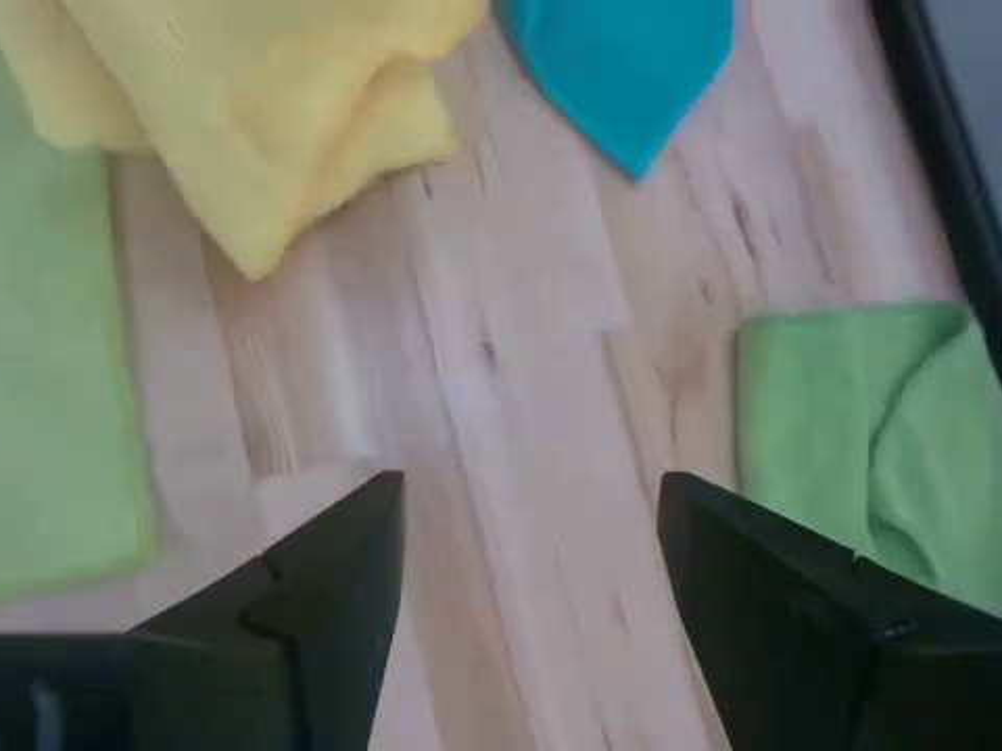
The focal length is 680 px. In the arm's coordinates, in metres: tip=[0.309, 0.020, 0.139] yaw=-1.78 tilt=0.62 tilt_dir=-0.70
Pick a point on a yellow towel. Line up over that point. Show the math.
Yellow towel: at (274, 92)
Spot straight below the gripper: (366, 499)
Error right in the picture ≈ -0.043 m
Error up in the picture ≈ 0.125 m
Picture right, in the arm's axes = (cos(yaw), sin(yaw)) = (cos(-1.78), sin(-1.78)) = (-0.208, -0.978)
Picture up, in the arm's axes = (-sin(yaw), cos(yaw)) = (0.978, -0.208)
Move = error right * picture right + error up * picture up = -0.043 * (-0.208, -0.978) + 0.125 * (0.978, -0.208) = (0.131, 0.016) m
New position = tip + move = (0.309, 0.020) + (0.131, 0.016) = (0.440, 0.036) m
Length of the move = sqrt(0.131^2 + 0.016^2) = 0.132 m
Lined up already (within 0.02 m)? 0.132 >= 0.02, so no
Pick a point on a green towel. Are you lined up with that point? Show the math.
Green towel: at (888, 451)
Spot straight below the gripper: (366, 499)
Error right in the picture ≈ 0.257 m
Error up in the picture ≈ 0.025 m
Picture right, in the arm's axes = (cos(yaw), sin(yaw)) = (cos(-1.78), sin(-1.78)) = (-0.208, -0.978)
Picture up, in the arm's axes = (-sin(yaw), cos(yaw)) = (0.978, -0.208)
Move = error right * picture right + error up * picture up = 0.257 * (-0.208, -0.978) + 0.025 * (0.978, -0.208) = (-0.029, -0.257) m
New position = tip + move = (0.309, 0.020) + (-0.029, -0.257) = (0.280, -0.237) m
Length of the move = sqrt((-0.029)^2 + (-0.257)^2) = 0.259 m
Lined up (within 0.02 m)? 0.259 >= 0.02, so no
